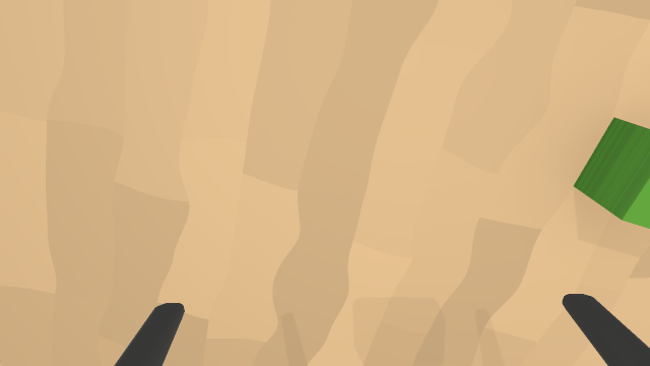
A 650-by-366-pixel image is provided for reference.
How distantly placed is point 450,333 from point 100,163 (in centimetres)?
19.0

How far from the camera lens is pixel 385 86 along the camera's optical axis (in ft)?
0.55

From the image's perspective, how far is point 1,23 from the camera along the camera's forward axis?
0.520ft

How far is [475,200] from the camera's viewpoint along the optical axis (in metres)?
0.19

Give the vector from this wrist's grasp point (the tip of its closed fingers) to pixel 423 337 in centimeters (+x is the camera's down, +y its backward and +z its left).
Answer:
(5.3, -12.2, -4.1)

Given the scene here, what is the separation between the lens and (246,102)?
0.556 feet

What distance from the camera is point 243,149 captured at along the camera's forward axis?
17.7 centimetres

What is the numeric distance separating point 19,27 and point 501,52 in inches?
7.40

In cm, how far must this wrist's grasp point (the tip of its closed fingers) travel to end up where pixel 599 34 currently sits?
14.3

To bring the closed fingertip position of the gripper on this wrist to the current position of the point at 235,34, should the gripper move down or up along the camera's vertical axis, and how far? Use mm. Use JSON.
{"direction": "up", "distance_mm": 86}

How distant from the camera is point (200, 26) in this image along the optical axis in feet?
0.52

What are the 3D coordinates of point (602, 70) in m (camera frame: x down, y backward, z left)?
(-0.045, -0.164, -0.111)

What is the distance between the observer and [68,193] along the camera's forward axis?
0.19 m

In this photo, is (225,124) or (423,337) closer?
(225,124)

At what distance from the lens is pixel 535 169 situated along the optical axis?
0.18m

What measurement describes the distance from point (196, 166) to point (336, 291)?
9.1 centimetres

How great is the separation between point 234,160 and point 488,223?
11.9 centimetres

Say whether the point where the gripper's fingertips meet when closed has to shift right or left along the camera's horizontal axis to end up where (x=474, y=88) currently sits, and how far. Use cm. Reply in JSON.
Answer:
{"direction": "right", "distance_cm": 5.0}

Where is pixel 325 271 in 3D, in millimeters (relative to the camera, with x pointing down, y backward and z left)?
(44, -201, 0)

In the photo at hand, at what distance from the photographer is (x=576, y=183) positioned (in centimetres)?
18.1

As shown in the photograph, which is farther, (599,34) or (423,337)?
(423,337)

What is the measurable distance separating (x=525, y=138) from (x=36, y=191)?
0.714ft

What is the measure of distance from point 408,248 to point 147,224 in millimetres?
123

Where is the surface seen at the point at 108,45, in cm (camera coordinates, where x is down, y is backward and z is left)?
(-5.4, -16.1, 8.5)

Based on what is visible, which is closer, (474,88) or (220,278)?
(474,88)
